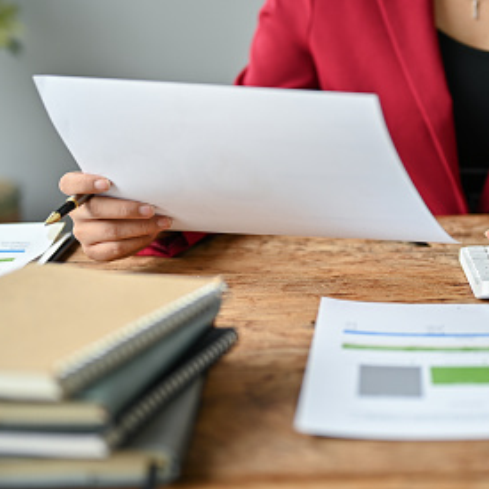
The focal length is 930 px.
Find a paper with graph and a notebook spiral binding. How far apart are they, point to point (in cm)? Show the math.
Paper with graph: pixel (466, 374), depth ≈ 74.9 cm
Notebook spiral binding: pixel (136, 338), depth ≈ 65.1 cm
Difference in the image plane ≈ 24.4 cm
Depth difference = 74.9 - 65.1 = 9.8 cm
Straight-line distance = √(difference in the image plane² + depth difference²) = √(24.4² + 9.8²) = 26.3 cm
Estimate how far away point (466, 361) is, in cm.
76.7
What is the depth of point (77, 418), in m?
0.616
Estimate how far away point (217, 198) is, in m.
0.948
